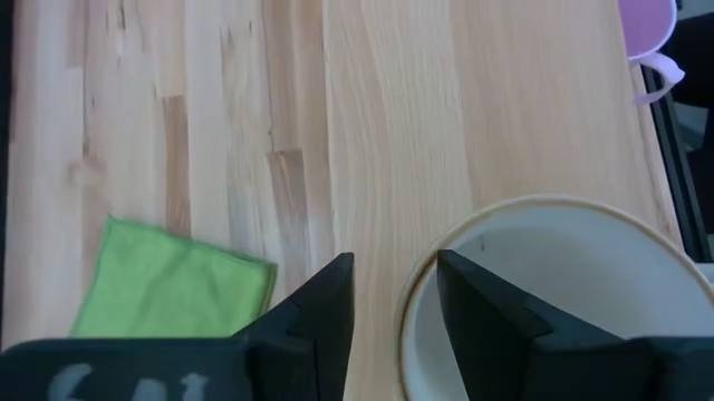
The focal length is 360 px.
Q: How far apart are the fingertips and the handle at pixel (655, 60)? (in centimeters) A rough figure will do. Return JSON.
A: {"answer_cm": 32}
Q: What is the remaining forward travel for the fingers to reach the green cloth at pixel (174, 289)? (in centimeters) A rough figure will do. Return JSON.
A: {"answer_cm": 22}
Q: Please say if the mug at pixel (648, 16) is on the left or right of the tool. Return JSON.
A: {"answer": "right"}
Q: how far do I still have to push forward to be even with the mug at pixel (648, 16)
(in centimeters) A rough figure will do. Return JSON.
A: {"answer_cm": 23}
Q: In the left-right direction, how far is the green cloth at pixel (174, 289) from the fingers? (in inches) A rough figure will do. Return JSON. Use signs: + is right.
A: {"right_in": -8}
